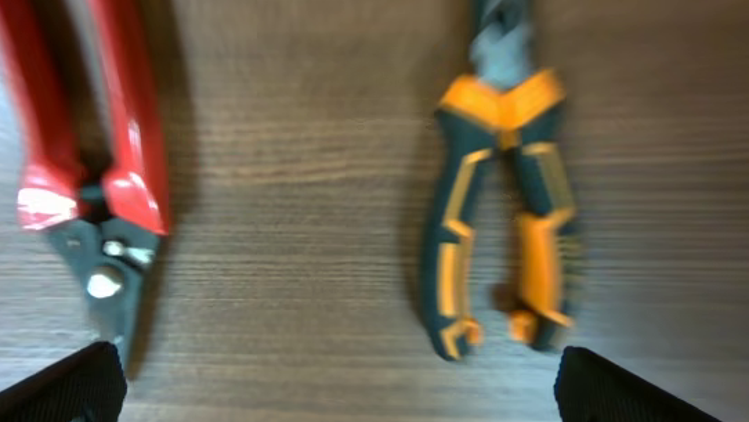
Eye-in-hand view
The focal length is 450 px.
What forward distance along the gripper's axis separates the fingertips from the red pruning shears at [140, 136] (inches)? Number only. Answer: 2.8
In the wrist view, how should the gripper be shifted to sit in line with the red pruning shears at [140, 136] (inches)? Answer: 2.6 left, 1.2 up
